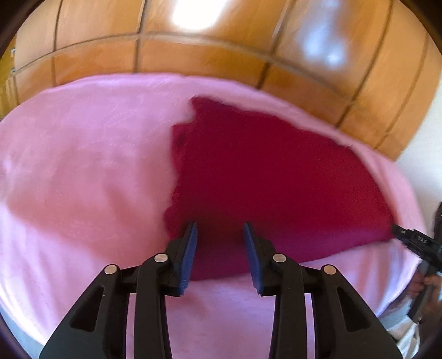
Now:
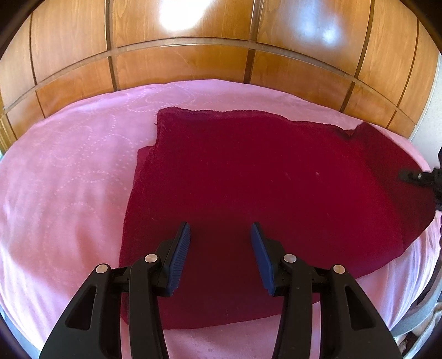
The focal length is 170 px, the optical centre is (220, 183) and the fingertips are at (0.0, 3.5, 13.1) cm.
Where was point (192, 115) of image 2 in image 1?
[221, 107]
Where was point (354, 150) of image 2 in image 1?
[342, 163]
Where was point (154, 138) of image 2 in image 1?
[183, 119]
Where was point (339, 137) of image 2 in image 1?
[332, 150]
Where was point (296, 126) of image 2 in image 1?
[301, 133]
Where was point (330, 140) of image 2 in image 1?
[324, 150]
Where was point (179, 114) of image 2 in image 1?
[211, 103]
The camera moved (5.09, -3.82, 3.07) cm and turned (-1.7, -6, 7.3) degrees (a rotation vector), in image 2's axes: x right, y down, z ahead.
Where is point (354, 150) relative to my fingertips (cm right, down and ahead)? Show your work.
Match in image 1: (342, 163)
Lens distortion: too large to triangulate
Estimated depth: about 22.6 cm
Right of the camera: about 23.4 cm
Down from the camera: about -5.8 cm
From the fingertips = (right, down, depth) - fingertips = (23.4, -5.8, 22.6) - (0.0, 3.5, 13.1) = (23.4, -9.3, 9.5) cm
If I closed now, would that point be between the fingertips? no
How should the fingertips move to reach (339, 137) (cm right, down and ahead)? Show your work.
Match in image 1: (332, 150)
Lens distortion: too large to triangulate
Estimated depth: about 23.9 cm
Right of the camera: about 21.0 cm
Down from the camera: about -8.1 cm
From the fingertips = (right, down, depth) - fingertips = (21.0, -8.1, 23.9) - (0.0, 3.5, 13.1) = (21.0, -11.6, 10.8) cm
If I closed now, would that point be between the fingertips? no
